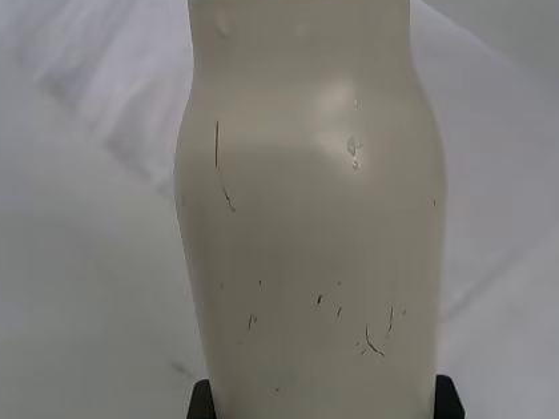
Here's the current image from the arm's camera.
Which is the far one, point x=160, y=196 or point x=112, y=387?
Point x=160, y=196
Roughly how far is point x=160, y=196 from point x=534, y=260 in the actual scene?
38.0 cm
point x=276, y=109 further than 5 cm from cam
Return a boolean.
True
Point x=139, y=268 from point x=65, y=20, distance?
45.3 cm
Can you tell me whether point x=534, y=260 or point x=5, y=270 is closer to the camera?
Point x=5, y=270
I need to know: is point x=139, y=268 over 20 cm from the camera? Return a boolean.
True
